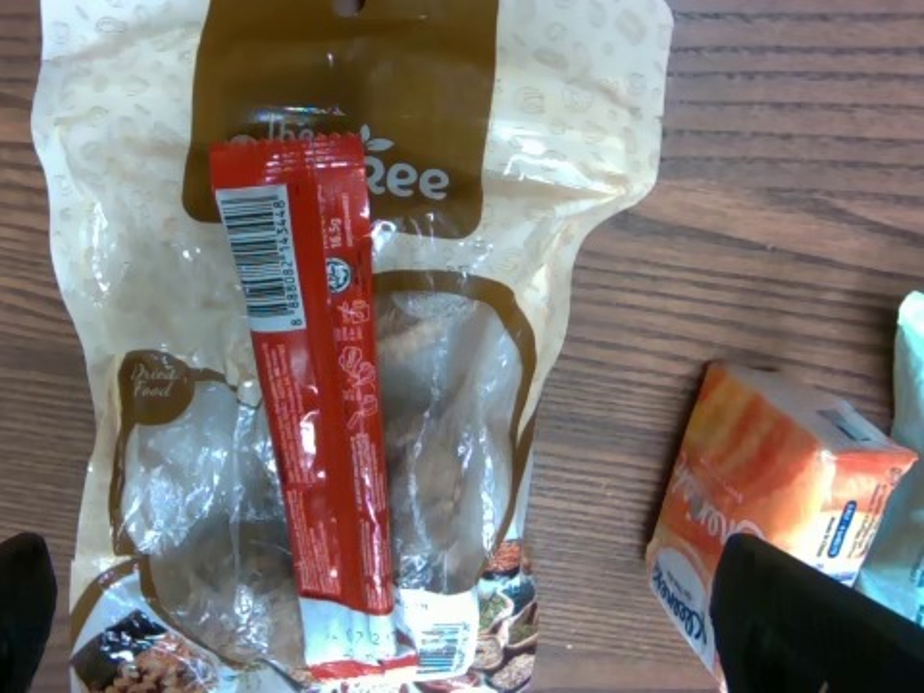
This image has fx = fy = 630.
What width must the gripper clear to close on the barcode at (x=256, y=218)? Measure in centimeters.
1.4
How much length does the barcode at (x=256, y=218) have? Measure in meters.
0.032
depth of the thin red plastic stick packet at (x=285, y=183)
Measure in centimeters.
13.3
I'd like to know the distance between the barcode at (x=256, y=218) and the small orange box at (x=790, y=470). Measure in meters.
0.133
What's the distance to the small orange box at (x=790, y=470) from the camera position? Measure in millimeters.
142
